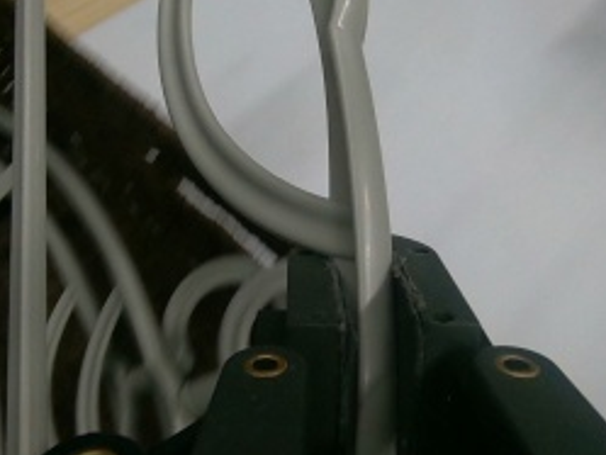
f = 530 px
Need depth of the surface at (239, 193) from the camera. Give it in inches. 4.0
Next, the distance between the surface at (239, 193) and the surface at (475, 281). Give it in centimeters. 26.2
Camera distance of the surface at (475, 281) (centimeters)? 33.0
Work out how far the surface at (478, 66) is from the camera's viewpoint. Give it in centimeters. 42.3
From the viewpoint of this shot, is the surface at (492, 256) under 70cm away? yep
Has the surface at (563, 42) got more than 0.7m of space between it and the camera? nope
